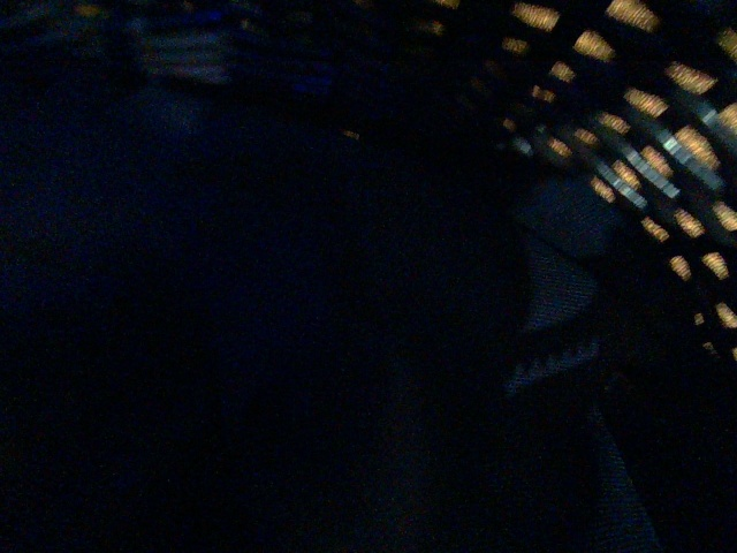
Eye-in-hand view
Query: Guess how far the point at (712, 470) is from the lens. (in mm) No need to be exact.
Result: 70
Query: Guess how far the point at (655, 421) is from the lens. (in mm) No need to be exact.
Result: 82
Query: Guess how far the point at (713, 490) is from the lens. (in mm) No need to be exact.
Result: 69
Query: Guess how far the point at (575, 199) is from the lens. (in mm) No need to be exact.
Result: 116
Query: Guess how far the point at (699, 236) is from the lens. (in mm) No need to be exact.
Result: 106
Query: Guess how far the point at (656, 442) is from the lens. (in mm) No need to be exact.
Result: 79
